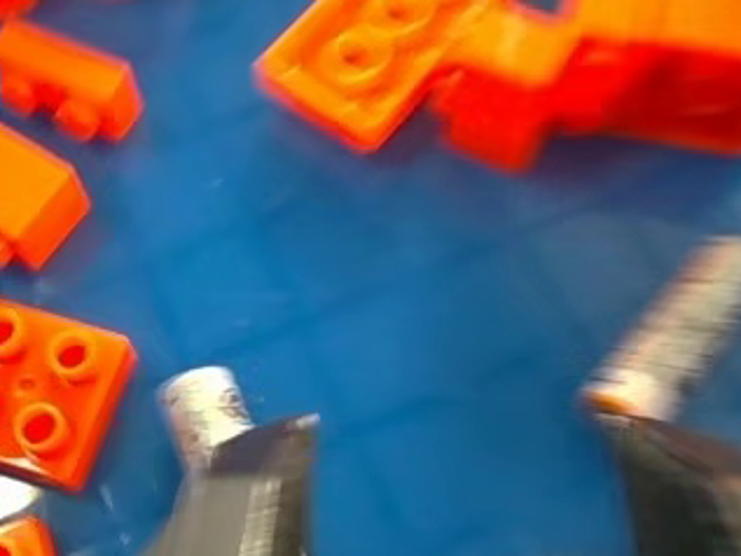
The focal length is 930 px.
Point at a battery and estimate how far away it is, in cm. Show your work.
Pixel: (693, 328)
Edge pixels: (651, 303), (717, 352)
Apparent span = sqrt((717 - 651)^2 + (352 - 303)^2) = 82 px
Physical span: about 1.5 cm
Distance from the camera = focal length * physical span / apparent span = 930 * 1.5 / 82 = 17.0 cm
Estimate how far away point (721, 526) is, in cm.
7.3
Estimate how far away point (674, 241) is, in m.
0.182
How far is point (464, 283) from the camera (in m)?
0.179
